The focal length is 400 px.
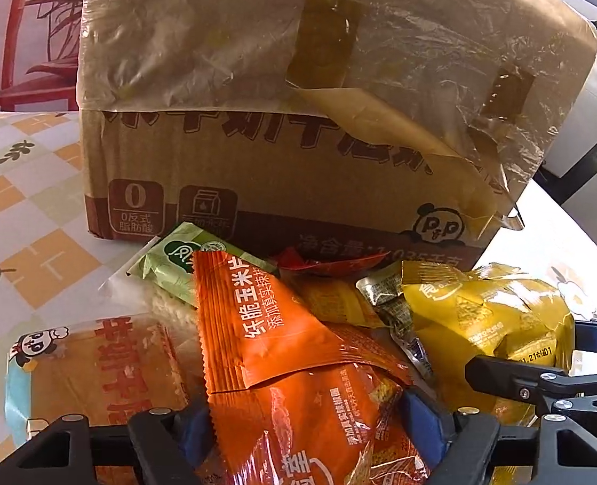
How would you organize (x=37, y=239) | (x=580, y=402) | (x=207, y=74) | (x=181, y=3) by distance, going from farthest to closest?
1. (x=37, y=239)
2. (x=207, y=74)
3. (x=181, y=3)
4. (x=580, y=402)

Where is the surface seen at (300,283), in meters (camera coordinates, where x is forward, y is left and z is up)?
(0.230, -0.001, -0.023)

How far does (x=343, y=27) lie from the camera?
0.175 metres

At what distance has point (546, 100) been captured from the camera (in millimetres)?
205

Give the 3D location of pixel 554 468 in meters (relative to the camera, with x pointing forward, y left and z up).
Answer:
(0.058, -0.051, -0.043)

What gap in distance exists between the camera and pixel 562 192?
38.39 inches

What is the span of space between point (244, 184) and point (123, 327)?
110 millimetres

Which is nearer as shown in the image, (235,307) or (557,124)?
(235,307)

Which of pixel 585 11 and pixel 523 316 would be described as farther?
pixel 585 11

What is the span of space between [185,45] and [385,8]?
0.321 feet

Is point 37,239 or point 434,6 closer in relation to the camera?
point 434,6

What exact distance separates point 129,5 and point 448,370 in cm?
24.9

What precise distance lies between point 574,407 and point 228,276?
0.147 m

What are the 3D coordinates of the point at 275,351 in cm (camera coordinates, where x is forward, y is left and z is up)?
(13.0, 0.8, -3.6)

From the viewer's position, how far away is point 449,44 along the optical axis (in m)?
0.182

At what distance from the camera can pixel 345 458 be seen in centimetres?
10.8

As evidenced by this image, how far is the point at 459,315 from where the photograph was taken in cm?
19.2

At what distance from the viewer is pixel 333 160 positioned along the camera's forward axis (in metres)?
0.228

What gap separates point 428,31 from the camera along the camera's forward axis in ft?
0.583

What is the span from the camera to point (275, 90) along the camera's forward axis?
194 millimetres

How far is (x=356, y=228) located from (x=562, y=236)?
0.363m

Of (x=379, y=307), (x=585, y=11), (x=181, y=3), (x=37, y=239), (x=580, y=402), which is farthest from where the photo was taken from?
(x=585, y=11)

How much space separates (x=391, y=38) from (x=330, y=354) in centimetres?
15.5
